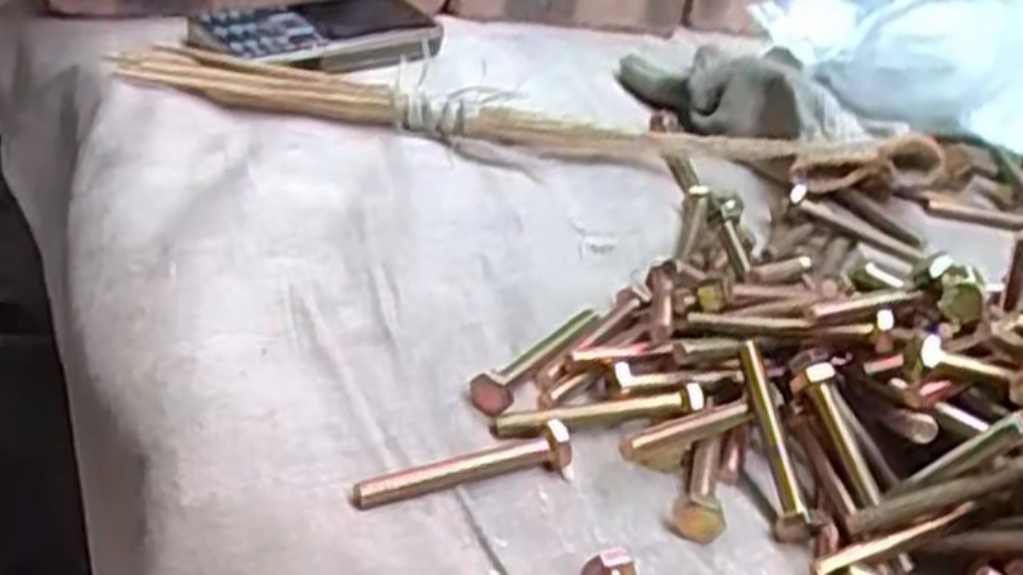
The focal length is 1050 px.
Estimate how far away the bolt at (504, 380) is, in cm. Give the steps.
Endpoints: (468, 397), (600, 317)
Actual size ≈ 5.2 cm
Apparent size = √((600 − 468)² + (397 − 317)²) = 154 px
Distance = focal length × actual size ÷ apparent size = 1050 × 5.2 ÷ 154 = 35.5 cm
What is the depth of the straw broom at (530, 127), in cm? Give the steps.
Endpoints: (115, 70), (944, 175)
Actual size ≈ 38.7 cm
Apparent size = √((944 − 115)² + (175 − 70)²) = 836 px
Distance = focal length × actual size ÷ apparent size = 1050 × 38.7 ÷ 836 = 48.6 cm
